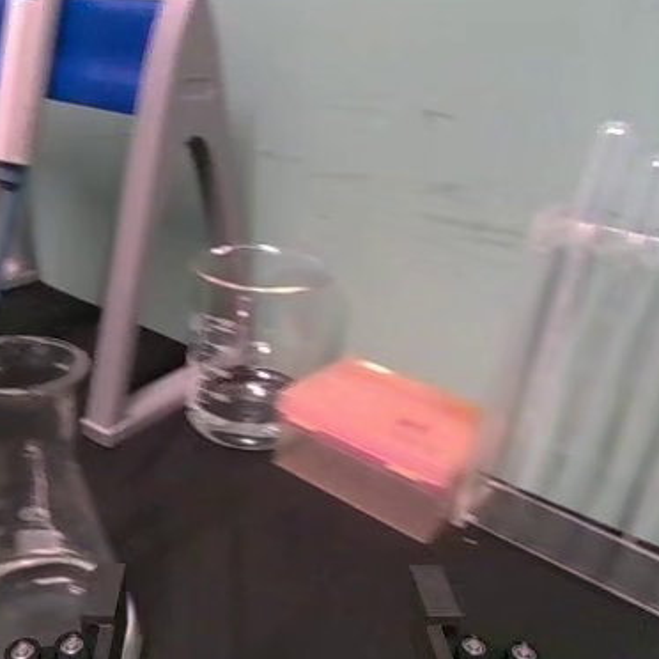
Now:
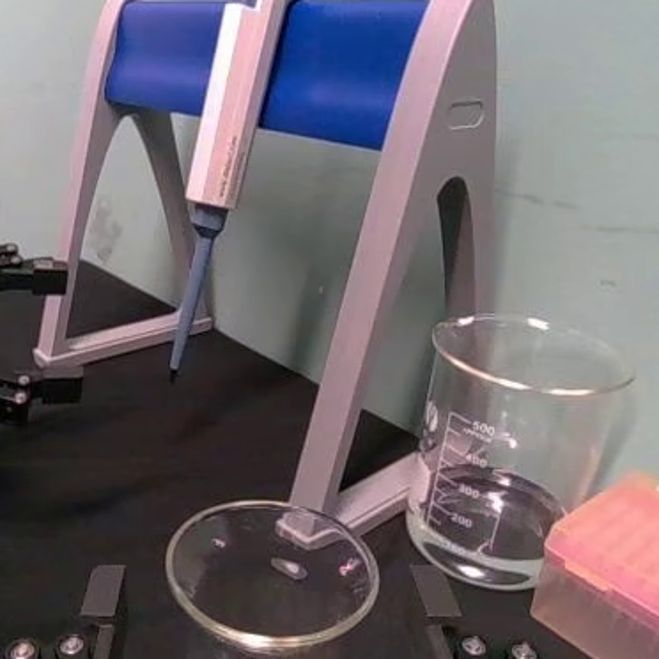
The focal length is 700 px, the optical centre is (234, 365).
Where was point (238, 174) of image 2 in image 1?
[31, 137]
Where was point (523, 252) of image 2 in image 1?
[266, 196]
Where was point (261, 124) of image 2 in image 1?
[48, 96]
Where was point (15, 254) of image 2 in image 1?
out of view
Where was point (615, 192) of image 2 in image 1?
[321, 147]
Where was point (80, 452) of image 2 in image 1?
out of view
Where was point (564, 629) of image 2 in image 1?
[295, 468]
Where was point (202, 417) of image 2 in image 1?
hidden
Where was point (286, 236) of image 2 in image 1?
[91, 194]
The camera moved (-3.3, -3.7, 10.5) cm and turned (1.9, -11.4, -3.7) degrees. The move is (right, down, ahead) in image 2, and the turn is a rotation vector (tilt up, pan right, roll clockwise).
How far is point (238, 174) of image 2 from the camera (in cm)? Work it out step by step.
Match in image 1: (31, 137)
Lens distortion: small
With the camera's turn undone = (31, 137) rotated by (-1.9, 11.4, 3.7) degrees = (190, 162)
Disparity in x = 190 - 238 = -48 px
Pixels from centre = 190 - 234 = -44 px
Depth = (focal length × move right - pixels from centre × move ahead) / disparity = (700 × (-3.3) - (-44) × 10.5) / (-48) = (-2310 - (-462)) / (-48) = -1848 / (-48) = 38.5 cm
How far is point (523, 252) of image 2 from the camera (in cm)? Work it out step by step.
Match in image 1: (266, 196)
Lens distortion: small
With the camera's turn undone = (266, 196) rotated by (-1.9, 11.4, 3.7) degrees = (418, 223)
Disparity in x = 418 - 523 = -105 px
Pixels from centre = 418 - 234 = 184 px
Depth = (focal length × move right - pixels from centre × move ahead) / disparity = (700 × (-3.3) - 184 × 10.5) / (-105) = (-2310 - 1932) / (-105) = -4242 / (-105) = 40.4 cm
